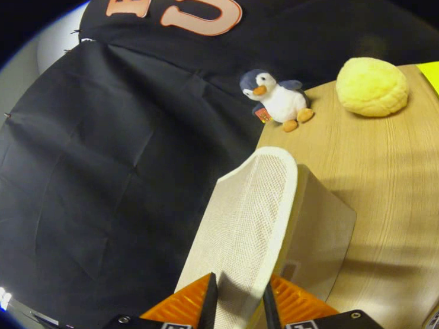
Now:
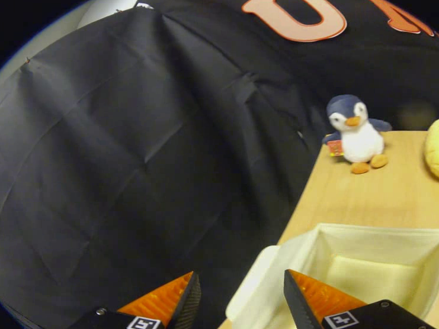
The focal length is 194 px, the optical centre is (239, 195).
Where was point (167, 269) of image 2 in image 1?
[175, 246]
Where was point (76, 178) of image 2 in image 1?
[87, 191]
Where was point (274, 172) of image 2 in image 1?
[246, 148]
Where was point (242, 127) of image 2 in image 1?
[204, 118]
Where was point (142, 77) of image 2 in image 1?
[112, 103]
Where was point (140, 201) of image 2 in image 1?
[139, 196]
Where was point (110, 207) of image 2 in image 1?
[118, 206]
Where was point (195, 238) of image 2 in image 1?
[192, 217]
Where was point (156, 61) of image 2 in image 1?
[118, 86]
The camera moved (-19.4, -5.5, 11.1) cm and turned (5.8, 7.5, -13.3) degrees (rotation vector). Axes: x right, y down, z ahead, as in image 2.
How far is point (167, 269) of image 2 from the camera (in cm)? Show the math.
In image 1: (175, 246)
Lens distortion: too large to triangulate
Depth ≈ 65.0 cm
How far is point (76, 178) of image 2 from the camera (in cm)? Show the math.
In image 1: (87, 191)
Lens distortion: too large to triangulate
Depth ≈ 45.3 cm
